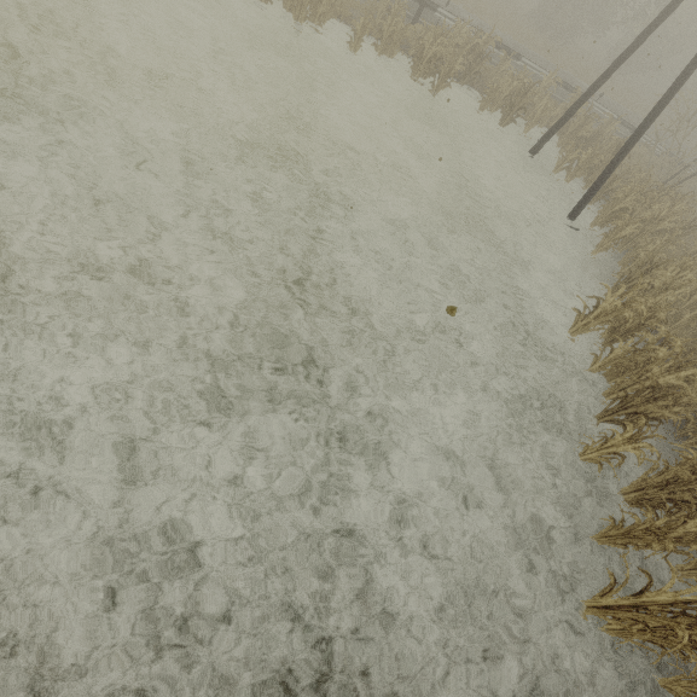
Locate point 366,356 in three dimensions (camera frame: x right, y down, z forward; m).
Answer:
(0.28, 0.13, 6.31)

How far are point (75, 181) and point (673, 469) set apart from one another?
35.1ft

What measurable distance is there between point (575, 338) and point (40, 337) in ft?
33.5

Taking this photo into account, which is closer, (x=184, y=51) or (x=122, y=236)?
(x=122, y=236)

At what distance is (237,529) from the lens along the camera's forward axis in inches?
167

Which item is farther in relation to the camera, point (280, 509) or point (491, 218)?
point (491, 218)

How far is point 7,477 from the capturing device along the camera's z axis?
11.9 ft

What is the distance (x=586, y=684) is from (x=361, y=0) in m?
21.2

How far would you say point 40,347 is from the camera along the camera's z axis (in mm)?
4314

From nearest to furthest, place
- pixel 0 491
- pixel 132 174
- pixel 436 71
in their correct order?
pixel 0 491 → pixel 132 174 → pixel 436 71

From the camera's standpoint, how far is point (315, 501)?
477cm

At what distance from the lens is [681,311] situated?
11461mm

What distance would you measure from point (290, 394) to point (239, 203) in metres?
3.87

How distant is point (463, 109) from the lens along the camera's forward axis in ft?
49.2

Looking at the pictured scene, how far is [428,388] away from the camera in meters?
6.53

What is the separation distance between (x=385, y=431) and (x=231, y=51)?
10.6 meters

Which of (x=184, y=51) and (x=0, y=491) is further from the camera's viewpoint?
(x=184, y=51)

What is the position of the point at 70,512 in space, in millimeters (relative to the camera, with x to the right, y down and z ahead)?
(-2693, 1586, 3698)

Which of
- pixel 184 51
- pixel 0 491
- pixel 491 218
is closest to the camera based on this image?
pixel 0 491

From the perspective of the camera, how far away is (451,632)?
184 inches

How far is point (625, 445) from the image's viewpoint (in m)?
6.48

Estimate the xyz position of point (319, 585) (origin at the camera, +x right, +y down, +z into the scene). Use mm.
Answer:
(-327, 2596, 4332)

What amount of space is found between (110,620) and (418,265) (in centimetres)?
735
